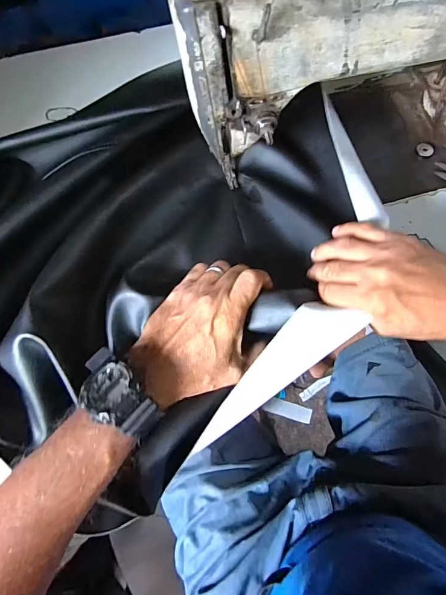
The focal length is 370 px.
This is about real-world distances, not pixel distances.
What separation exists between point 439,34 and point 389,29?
0.051 meters

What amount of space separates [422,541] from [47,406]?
16.27 inches

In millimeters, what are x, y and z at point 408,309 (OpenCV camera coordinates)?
(152, 8, 283)

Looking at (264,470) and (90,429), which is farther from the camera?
(264,470)

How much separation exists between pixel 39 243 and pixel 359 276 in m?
0.353

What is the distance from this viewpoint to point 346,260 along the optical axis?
316 mm

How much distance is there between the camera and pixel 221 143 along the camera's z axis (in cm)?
35.0

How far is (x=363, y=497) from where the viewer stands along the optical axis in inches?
18.71

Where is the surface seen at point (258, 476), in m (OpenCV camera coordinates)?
(0.057, 0.243, 0.548)

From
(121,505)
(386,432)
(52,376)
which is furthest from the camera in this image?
(386,432)

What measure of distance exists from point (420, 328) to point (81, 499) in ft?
0.959

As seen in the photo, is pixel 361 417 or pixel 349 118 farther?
pixel 361 417

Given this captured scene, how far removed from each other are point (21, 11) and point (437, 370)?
2.105 meters

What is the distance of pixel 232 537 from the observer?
1.661 ft

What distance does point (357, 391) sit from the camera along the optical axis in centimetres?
56.3

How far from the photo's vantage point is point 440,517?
17.63 inches

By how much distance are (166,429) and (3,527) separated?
0.123 metres

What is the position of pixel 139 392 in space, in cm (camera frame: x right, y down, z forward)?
(-6.1, 7.0, 31.4)

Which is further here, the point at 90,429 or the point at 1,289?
the point at 1,289

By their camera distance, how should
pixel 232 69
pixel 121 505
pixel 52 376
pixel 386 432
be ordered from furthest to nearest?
pixel 386 432
pixel 121 505
pixel 52 376
pixel 232 69

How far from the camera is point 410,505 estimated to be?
462 mm

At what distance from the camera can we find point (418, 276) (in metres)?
0.284

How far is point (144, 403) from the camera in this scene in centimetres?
31.7
